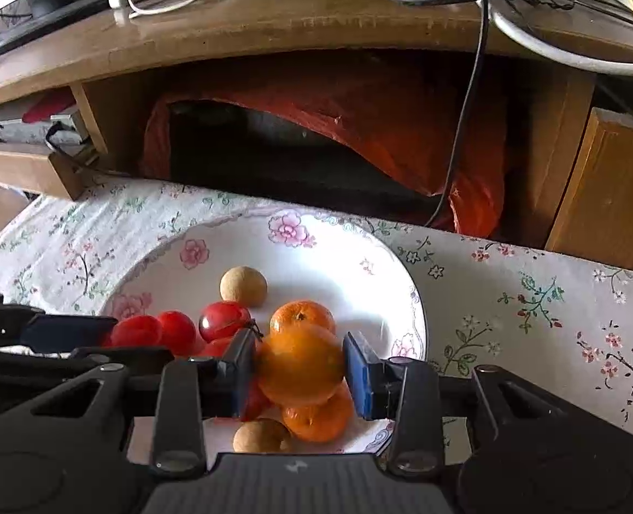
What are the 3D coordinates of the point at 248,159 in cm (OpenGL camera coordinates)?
(-6.5, 9.5, -38.6)

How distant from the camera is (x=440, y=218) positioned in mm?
318

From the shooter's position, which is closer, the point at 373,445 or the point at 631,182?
the point at 373,445

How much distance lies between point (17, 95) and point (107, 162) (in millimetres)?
121

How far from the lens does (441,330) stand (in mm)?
218

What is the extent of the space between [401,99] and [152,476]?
0.337 meters

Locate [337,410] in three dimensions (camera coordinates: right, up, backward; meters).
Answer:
(0.010, -0.066, -0.167)

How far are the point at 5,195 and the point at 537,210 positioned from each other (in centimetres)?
88.4

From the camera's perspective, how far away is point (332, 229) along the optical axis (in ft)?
0.797

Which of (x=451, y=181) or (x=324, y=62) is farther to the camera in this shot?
(x=324, y=62)

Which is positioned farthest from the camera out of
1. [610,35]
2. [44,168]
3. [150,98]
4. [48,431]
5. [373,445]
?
[150,98]

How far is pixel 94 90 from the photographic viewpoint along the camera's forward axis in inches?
12.44

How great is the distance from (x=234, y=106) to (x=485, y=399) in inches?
14.25

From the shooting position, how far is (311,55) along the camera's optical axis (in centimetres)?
34.9

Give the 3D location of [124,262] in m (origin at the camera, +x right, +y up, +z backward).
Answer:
(-0.147, -0.005, -0.290)

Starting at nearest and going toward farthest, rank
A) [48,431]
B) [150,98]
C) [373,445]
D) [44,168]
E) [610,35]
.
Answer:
[48,431] → [373,445] → [610,35] → [44,168] → [150,98]

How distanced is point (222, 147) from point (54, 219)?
18.3 cm

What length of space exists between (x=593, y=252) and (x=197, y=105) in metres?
0.356

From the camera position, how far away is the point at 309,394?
0.126m

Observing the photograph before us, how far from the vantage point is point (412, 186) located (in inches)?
12.72

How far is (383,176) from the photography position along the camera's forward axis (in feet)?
1.151

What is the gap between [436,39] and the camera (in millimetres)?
201
